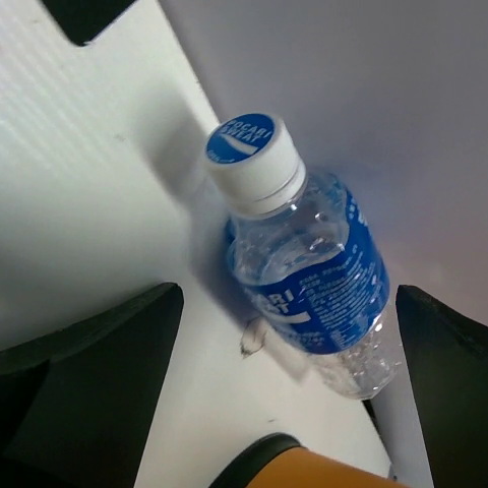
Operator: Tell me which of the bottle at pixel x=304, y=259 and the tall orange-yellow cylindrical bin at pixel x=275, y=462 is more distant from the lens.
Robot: Looks like the tall orange-yellow cylindrical bin.
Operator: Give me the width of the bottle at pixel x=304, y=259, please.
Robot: Somewhere near 57mm.
